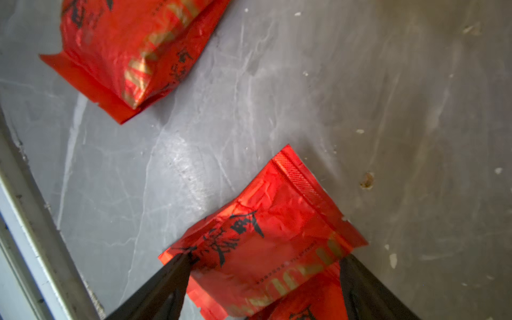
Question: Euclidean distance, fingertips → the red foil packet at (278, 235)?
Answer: 1.9 centimeters

